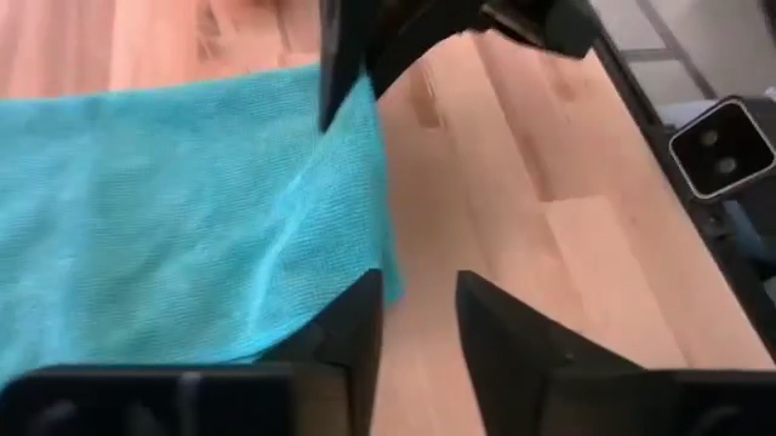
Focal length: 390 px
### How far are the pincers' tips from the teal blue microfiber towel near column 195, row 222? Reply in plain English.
The separation between the fingertips and the teal blue microfiber towel measures 4.8 in.

